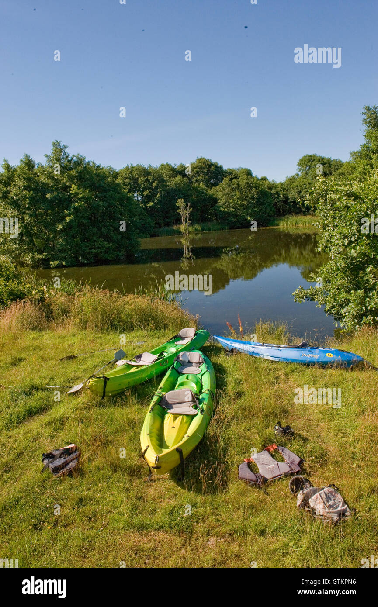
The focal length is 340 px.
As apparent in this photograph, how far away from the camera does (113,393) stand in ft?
18.6

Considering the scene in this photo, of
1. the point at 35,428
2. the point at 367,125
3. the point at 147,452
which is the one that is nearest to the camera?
the point at 147,452

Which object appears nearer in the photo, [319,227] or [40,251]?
[319,227]

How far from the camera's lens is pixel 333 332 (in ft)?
31.1

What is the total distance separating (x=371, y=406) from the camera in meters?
4.82

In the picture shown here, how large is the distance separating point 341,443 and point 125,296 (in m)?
7.44

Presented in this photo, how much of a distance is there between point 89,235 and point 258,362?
62.8 feet

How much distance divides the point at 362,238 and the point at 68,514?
736cm

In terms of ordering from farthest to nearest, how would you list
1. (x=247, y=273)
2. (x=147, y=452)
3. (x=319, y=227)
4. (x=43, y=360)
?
(x=247, y=273), (x=319, y=227), (x=43, y=360), (x=147, y=452)

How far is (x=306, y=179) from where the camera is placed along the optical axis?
162 feet

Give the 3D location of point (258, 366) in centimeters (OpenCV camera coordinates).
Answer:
(136, 123, 662)

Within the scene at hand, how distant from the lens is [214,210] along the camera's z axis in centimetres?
4728

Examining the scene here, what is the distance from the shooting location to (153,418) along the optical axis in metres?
4.61

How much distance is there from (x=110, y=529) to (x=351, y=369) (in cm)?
479

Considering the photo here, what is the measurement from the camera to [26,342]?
322 inches

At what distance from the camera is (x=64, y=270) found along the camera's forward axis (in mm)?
21703

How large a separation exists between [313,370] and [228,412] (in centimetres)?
222

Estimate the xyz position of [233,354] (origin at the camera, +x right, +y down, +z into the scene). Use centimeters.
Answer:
(96, 111, 730)

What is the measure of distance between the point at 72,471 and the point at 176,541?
5.10ft

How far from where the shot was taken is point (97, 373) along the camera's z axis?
6.23m

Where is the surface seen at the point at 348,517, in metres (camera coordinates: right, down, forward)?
(1.51, 2.03, 3.18)

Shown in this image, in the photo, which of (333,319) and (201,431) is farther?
(333,319)

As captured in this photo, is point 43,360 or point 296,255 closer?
point 43,360
